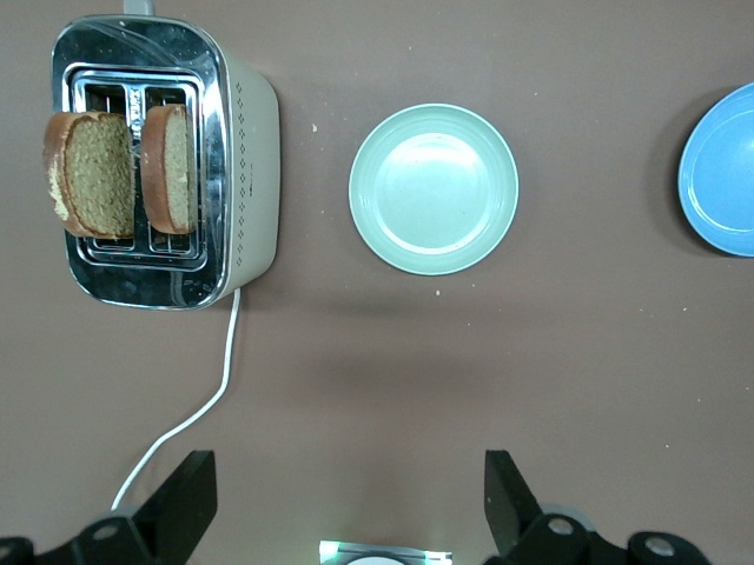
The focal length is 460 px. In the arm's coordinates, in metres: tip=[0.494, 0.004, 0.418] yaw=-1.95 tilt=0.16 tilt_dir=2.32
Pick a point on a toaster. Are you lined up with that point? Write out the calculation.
Toaster: at (119, 64)
Spot straight below the gripper: (395, 259)
Offset right in the image ≈ -0.217 m
Offset up in the image ≈ 0.196 m
Image right, in the arm's axes = (cos(yaw), sin(yaw)) = (cos(-1.95), sin(-1.95)) = (-0.370, -0.929)
Image up, in the arm's axes = (-sin(yaw), cos(yaw)) = (0.929, -0.370)
Move = offset right × image right + offset up × image up = -0.217 × (-0.370, -0.929) + 0.196 × (0.929, -0.370) = (0.262, 0.129) m
Target = tip + move = (0.494, 0.004) + (0.262, 0.129) = (0.756, 0.133) m
Distance to move = √(0.262² + 0.129²) = 0.292 m
Lined up (within 0.02 m)? 0.292 ≥ 0.02, so no
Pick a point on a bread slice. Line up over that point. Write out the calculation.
Bread slice: at (87, 146)
Spot straight below the gripper: (395, 259)
Offset right in the image ≈ -0.238 m
Offset up in the image ≈ 0.130 m
Image right, in the arm's axes = (cos(yaw), sin(yaw)) = (cos(-1.95), sin(-1.95)) = (-0.370, -0.929)
Image up, in the arm's axes = (-sin(yaw), cos(yaw)) = (0.929, -0.370)
Move = offset right × image right + offset up × image up = -0.238 × (-0.370, -0.929) + 0.130 × (0.929, -0.370) = (0.209, 0.173) m
Target = tip + move = (0.494, 0.004) + (0.209, 0.173) = (0.703, 0.177) m
Distance to move = √(0.209² + 0.173²) = 0.271 m
Lined up to begin with (within 0.02 m)? 0.271 ≥ 0.02, so no
